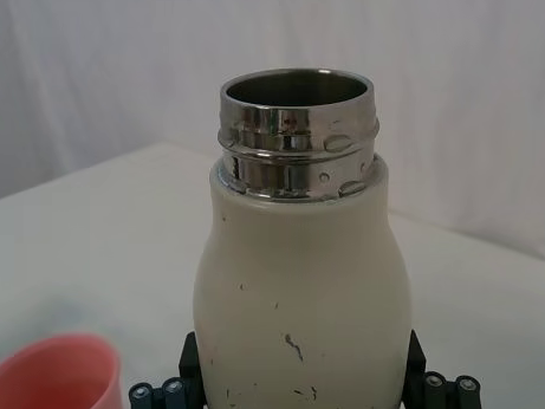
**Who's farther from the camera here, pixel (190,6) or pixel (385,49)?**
pixel (190,6)

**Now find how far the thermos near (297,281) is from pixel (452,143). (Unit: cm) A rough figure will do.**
38

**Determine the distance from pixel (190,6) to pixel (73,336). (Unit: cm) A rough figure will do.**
47

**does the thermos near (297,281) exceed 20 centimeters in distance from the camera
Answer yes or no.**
No.

